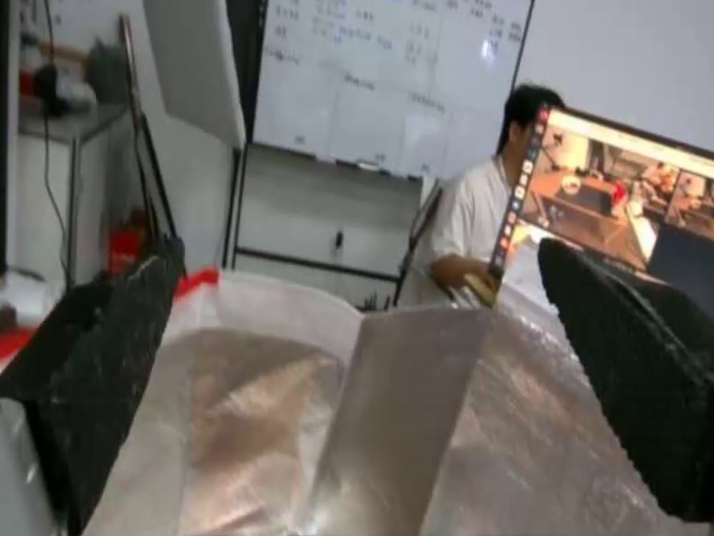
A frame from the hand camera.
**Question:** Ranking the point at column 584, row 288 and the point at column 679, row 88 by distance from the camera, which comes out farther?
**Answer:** The point at column 679, row 88.

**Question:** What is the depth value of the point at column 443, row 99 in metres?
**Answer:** Roughly 2.85 meters.

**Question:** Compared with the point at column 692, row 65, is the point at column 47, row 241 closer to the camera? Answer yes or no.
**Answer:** Yes.

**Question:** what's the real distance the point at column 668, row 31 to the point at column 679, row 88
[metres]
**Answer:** Roughly 0.32 meters.

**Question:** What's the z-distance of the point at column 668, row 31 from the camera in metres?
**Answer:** Roughly 3.05 meters.

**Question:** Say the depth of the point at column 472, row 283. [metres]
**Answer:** Roughly 1.57 meters.

